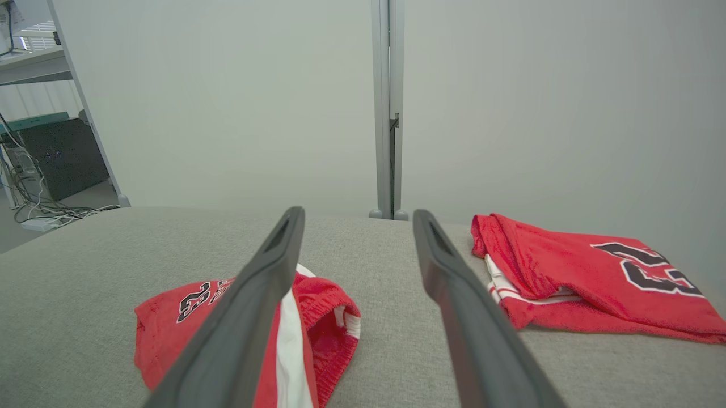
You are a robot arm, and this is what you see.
closer to viewer the equipment rack at (57, 153) vs pixel (388, 280) = pixel (388, 280)
sensor-to-pixel (363, 263) distance = 34.7 centimetres
distance between the equipment rack at (57, 153) and pixel (656, 140) = 280.1 centimetres
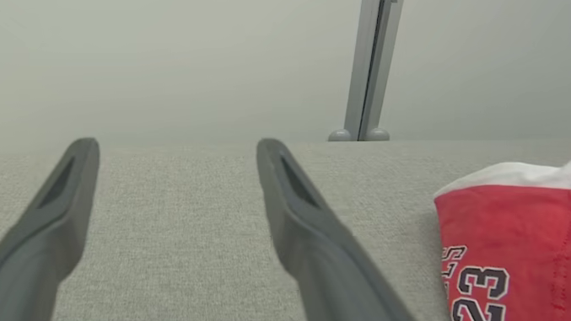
closer to viewer pixel (121, 206) vs pixel (272, 176) = pixel (272, 176)
sensor-to-pixel (452, 277) distance = 28.1 centimetres
distance between pixel (42, 218) and pixel (414, 66) = 77.5 centimetres
